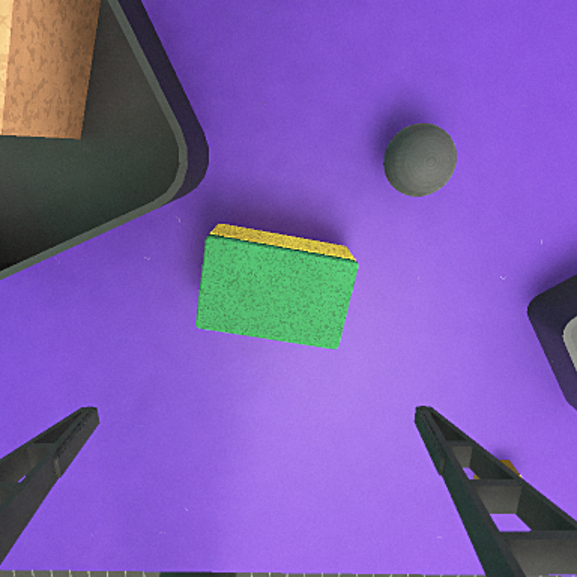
What's the approach-axis offset to the sponge @ column 275, row 286 from the fingertips?
A) 11 centimeters B) 5 centimeters
A)
Shift the hand to face the bin @ column 50, row 181: how much over and up or down?
A) 13 centimeters to the right, then 6 centimeters down B) 13 centimeters to the left, then 6 centimeters down C) 13 centimeters to the right, then 6 centimeters up D) 13 centimeters to the left, then 6 centimeters up
D)
How distant is the ball from the gripper fingertips?
A) 15 centimeters B) 46 centimeters C) 27 centimeters
A)
Please tell me how far I should go up or down in the tool frame to center on the sponge @ column 275, row 286. Measure in centimetres. No need to be exact.
1 centimeter up.
How far would my fingertips travel in a straight line to get to the box @ column 6, row 63?
A) 17 centimeters B) 31 centimeters
A)
Suppose you drive the end effector forward by 40 centimeters. Would you still come up short of the spot at column 317, row 397?
A) No B) Yes
A)
The spot at column 173, row 561: lateral and vertical shift needed to align the TCP?
A) 9 centimeters to the left, then 25 centimeters up B) 9 centimeters to the left, then 25 centimeters down C) 9 centimeters to the right, then 25 centimeters down D) 9 centimeters to the right, then 25 centimeters up
B)
How big is the sideways gap from the hand to the spot at column 317, row 397, and which way?
A) 3 centimeters to the right B) 3 centimeters to the left
A)
